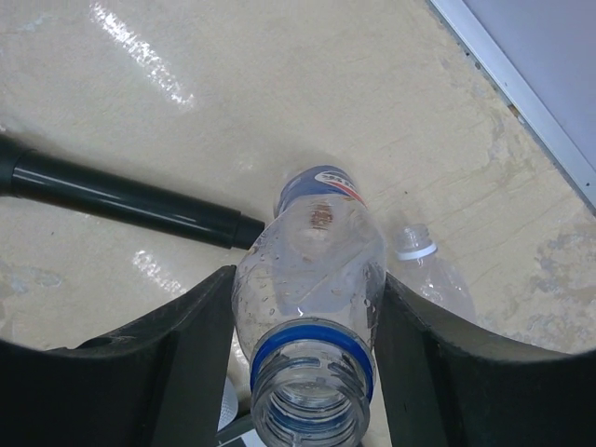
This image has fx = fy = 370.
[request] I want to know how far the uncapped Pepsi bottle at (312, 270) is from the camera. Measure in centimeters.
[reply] 12.5 cm
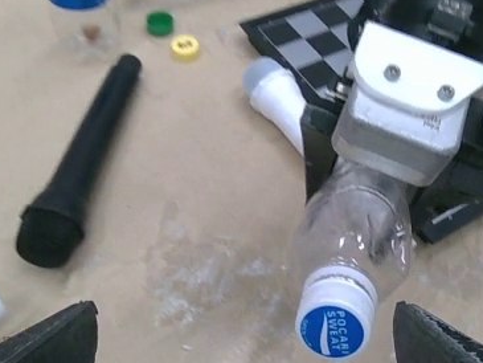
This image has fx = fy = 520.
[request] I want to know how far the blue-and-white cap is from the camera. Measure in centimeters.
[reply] 19.6 cm
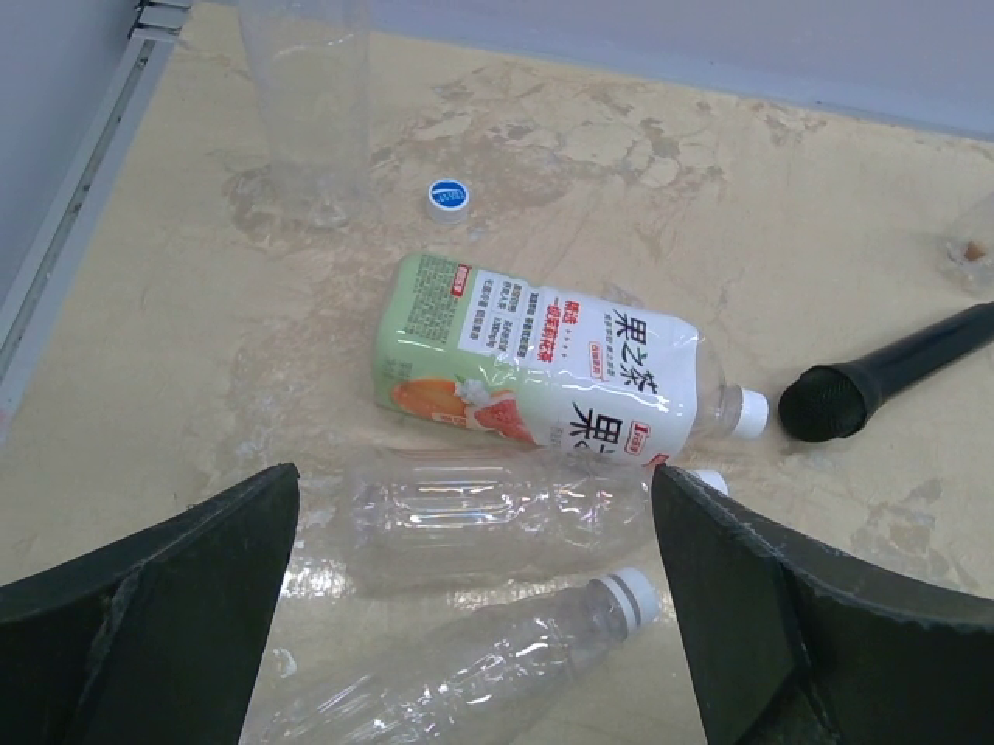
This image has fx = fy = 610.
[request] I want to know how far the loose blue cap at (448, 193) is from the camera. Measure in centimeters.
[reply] 42.9 cm
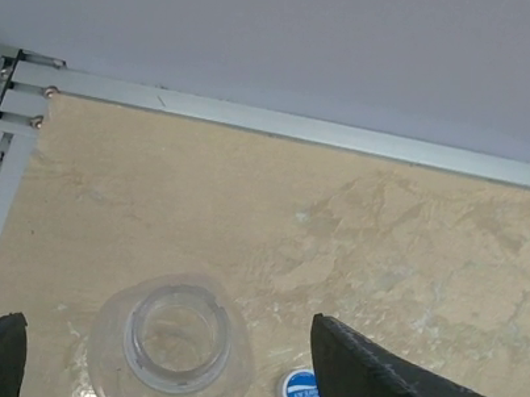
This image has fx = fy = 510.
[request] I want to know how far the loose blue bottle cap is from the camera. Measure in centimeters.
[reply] 32.1 cm
